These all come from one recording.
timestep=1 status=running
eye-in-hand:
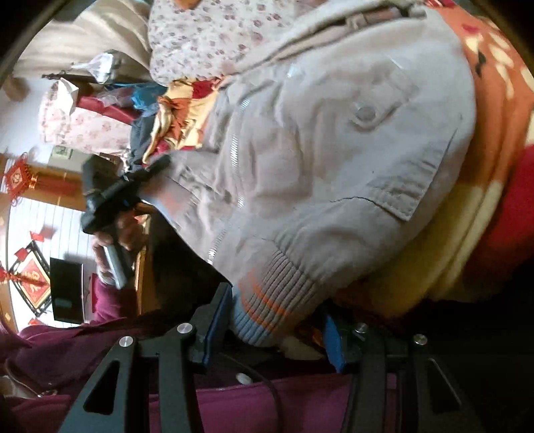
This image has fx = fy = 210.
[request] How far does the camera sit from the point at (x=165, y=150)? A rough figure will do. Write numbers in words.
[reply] Sixty-three centimetres.
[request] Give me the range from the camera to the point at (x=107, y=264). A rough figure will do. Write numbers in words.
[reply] Twenty-five centimetres.
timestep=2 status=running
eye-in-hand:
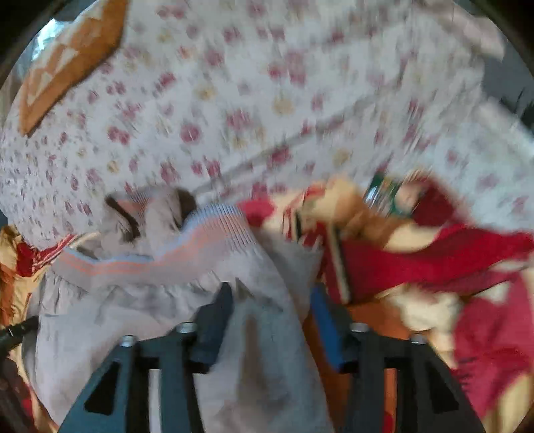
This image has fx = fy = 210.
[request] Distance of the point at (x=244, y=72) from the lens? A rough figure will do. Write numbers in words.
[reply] Twenty-one centimetres.
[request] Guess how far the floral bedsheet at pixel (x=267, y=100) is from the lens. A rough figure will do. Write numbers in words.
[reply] Twenty-one centimetres.
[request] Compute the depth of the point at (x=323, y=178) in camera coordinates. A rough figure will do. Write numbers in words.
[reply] Twenty-six centimetres.
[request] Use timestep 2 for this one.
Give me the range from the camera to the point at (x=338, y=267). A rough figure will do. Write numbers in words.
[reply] Eighteen centimetres.
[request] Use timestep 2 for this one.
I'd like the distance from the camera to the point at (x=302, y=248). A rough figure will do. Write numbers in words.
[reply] Twenty centimetres.
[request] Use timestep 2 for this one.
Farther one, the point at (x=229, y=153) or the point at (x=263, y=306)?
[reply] The point at (x=229, y=153).
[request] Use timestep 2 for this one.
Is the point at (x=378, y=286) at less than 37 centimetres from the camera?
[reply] Yes.
